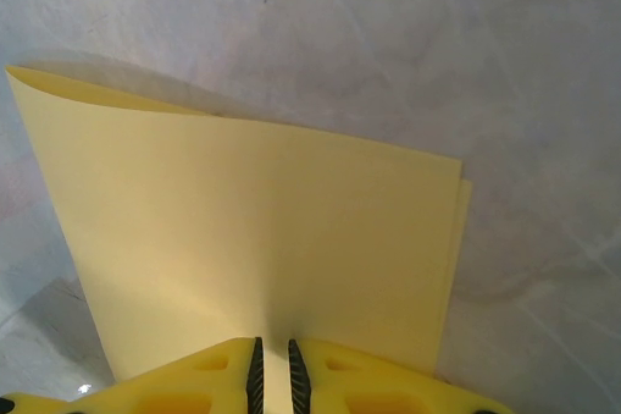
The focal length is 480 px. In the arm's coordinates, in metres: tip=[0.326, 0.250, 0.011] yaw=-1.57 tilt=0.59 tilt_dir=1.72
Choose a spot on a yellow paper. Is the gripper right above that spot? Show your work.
Yellow paper: at (212, 228)
Where the gripper would land: (286, 352)
Gap right in the image: about -0.015 m
Gap up in the image: about 0.024 m
Image right, in the arm's axes = (cos(yaw), sin(yaw)) = (cos(-1.57), sin(-1.57)) = (0.001, -1.000)
Image up, in the arm's axes = (-sin(yaw), cos(yaw)) = (1.000, 0.001)
Move = gap right * image right + gap up * image up = -0.015 * (0.001, -1.000) + 0.024 * (1.000, 0.001) = (0.024, 0.015) m
New position = tip + move = (0.326, 0.250) + (0.024, 0.015) = (0.350, 0.265) m
Distance to move = sqrt(0.024^2 + 0.015^2) = 0.028 m
Lined up (within 0.02 m)? 0.028 >= 0.02, so no
